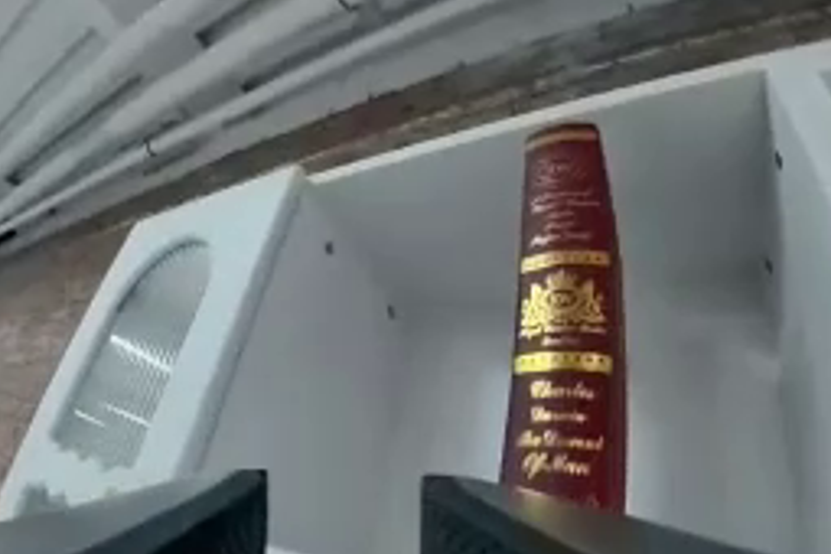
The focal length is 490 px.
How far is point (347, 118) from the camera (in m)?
1.197
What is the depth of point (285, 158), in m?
1.250
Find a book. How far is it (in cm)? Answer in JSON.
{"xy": [565, 307], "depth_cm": 23.3}
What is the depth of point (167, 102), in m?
1.292
